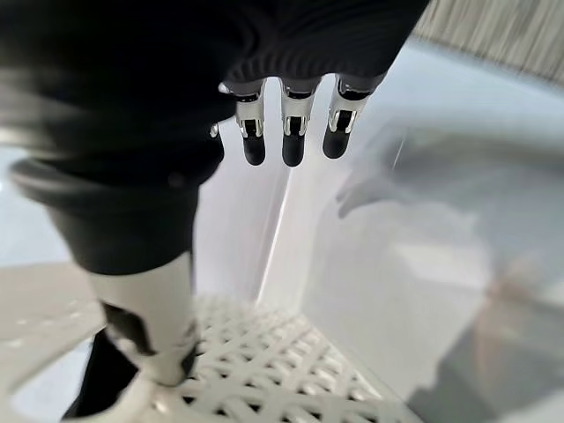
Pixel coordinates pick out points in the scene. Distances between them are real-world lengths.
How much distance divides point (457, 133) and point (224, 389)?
183mm

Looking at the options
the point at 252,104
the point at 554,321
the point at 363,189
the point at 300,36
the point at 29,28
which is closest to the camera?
the point at 29,28

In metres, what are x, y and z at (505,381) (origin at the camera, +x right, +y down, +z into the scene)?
(0.095, 0.063, 0.110)

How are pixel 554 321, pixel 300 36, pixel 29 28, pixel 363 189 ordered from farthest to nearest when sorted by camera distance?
pixel 363 189, pixel 554 321, pixel 300 36, pixel 29 28

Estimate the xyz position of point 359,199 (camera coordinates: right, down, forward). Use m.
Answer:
(0.072, -0.019, 0.216)

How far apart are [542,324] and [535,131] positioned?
0.094 meters

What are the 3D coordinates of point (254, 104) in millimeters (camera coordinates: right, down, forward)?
(-8, -66, 154)

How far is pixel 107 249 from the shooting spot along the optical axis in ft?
0.186

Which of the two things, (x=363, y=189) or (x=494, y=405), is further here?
(x=363, y=189)

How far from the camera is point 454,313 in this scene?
13.4 cm

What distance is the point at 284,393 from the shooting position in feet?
0.321

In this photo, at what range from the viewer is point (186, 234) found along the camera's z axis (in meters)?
0.066

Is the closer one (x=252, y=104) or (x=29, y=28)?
(x=29, y=28)

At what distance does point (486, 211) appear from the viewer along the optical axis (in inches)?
5.45

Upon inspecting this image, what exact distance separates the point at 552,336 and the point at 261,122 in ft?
0.550

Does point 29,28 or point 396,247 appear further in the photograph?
point 396,247

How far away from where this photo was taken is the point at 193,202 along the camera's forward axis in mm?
64

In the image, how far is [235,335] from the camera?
0.446 ft

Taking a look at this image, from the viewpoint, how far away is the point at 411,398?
141mm

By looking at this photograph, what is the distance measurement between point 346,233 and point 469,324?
104 millimetres

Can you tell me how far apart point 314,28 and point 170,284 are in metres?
0.068

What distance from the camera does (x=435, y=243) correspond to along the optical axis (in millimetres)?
153

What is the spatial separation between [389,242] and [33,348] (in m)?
0.202
